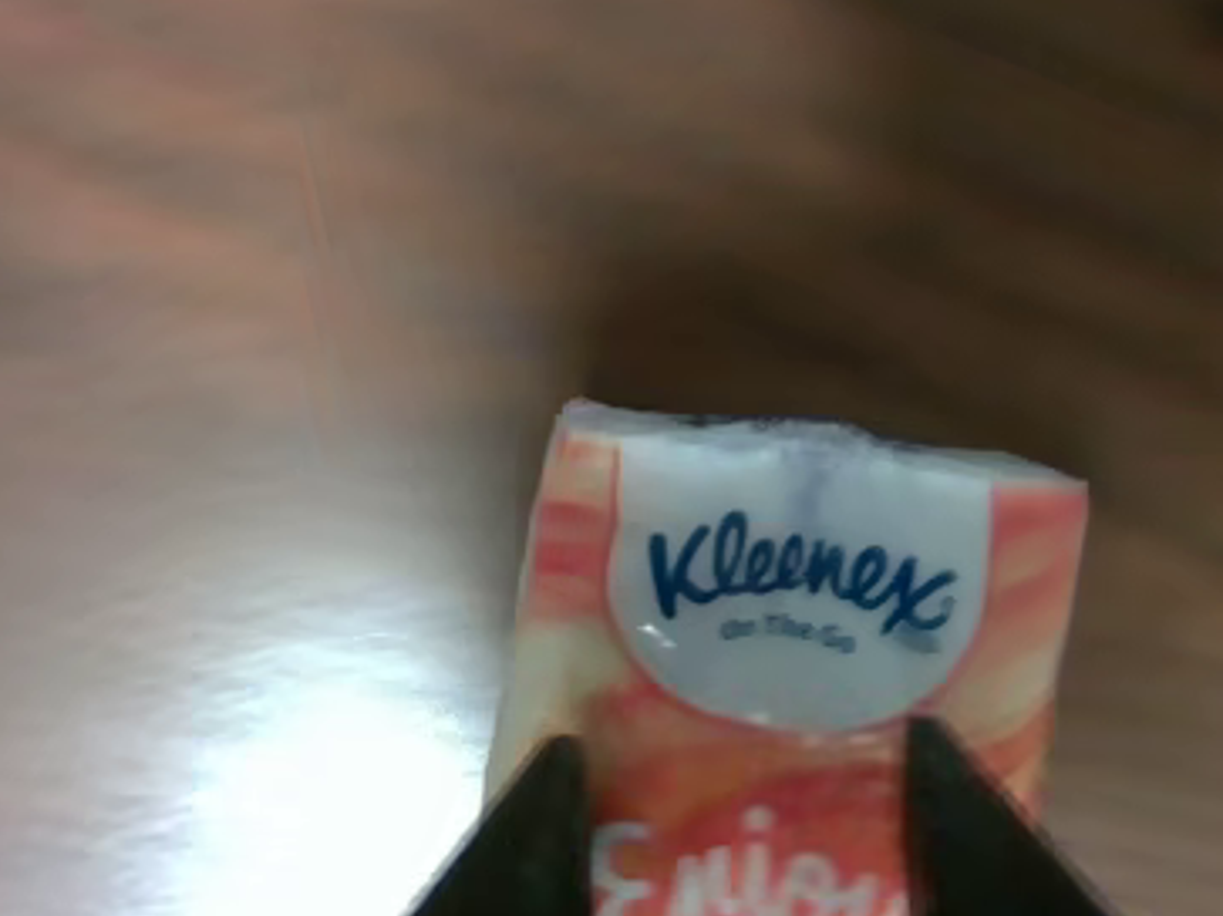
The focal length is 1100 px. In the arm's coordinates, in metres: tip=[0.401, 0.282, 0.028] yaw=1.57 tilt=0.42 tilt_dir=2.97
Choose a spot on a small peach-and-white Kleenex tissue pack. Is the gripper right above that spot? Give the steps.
Small peach-and-white Kleenex tissue pack: pixel (800, 580)
Where the gripper would land: (718, 823)
Gap right in the picture ≈ 0.006 m
Gap up in the picture ≈ 0.022 m
Picture right, in the arm's axes = (cos(yaw), sin(yaw)) = (cos(1.57), sin(1.57)) = (0.001, 1.000)
Picture up, in the arm's axes = (-sin(yaw), cos(yaw)) = (-1.000, 0.001)
Move = gap right × picture right + gap up × picture up = 0.006 × (0.001, 1.000) + 0.022 × (-1.000, 0.001) = (-0.022, 0.006) m
Target = tip + move = (0.401, 0.282) + (-0.022, 0.006) = (0.379, 0.288) m
Length of the move = √((-0.022)² + 0.006²) = 0.023 m
Lined up (within 0.02 m)? 0.023 ≥ 0.02, so no
